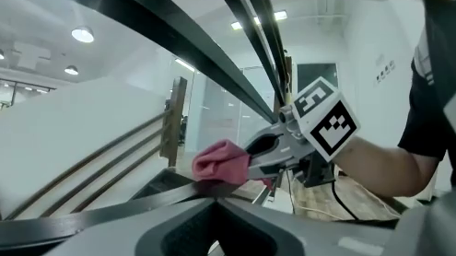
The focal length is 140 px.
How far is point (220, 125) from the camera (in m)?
3.357
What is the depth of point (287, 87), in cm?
87.5
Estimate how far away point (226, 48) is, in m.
3.366
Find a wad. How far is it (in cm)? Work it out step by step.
Pixel: (220, 162)
Endpoints: (194, 158), (250, 164)
Size in the image = √((250 - 194)² + (164 - 158)²) = 56 px
Actual size ≈ 8.3 cm
Depth = focal length × actual size / size in the image = 140 × 8.3 / 56 = 20.8 cm
